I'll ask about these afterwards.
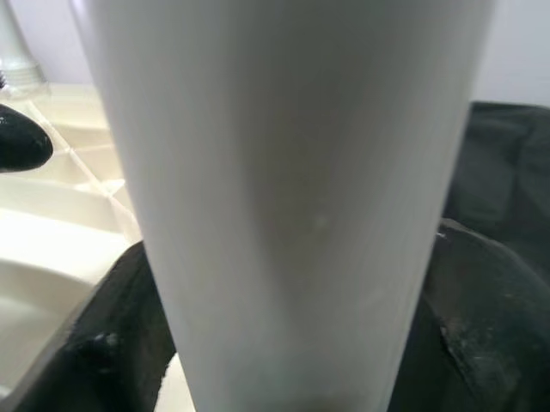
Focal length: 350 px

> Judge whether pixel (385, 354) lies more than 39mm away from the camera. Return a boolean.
True
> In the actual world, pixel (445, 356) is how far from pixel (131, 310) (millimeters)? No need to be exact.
Looks like 58mm.
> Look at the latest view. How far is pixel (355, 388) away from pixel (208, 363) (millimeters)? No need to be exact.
Around 27mm, point to point.
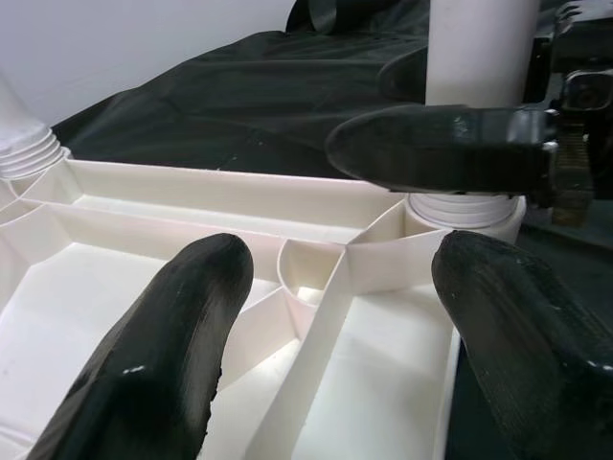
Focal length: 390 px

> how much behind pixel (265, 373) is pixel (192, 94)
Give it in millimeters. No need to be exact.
About 313mm.
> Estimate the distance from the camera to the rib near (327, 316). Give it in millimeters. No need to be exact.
Somewhere near 165mm.
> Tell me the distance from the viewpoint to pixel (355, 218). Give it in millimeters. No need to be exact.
Approximately 229mm.
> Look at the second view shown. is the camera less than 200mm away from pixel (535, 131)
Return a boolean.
True
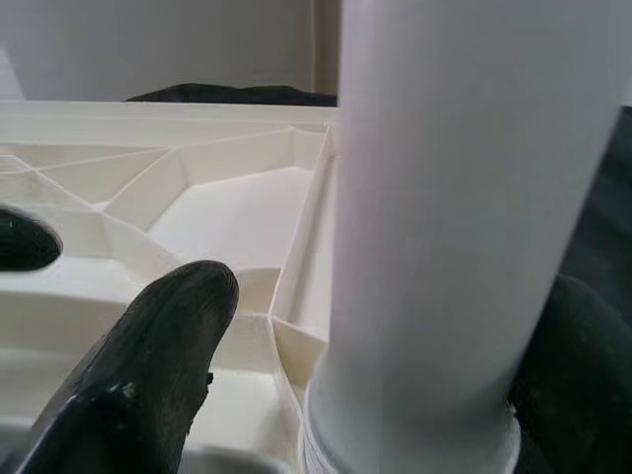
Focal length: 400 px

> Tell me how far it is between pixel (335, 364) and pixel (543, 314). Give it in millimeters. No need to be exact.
~37mm
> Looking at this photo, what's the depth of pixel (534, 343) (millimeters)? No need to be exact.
Depth: 68mm.
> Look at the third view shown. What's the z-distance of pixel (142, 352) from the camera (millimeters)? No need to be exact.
The depth is 60mm.
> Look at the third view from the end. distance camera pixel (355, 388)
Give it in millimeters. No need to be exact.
Depth: 63mm.
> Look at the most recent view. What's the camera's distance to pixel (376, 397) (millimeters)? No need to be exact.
Close to 66mm.
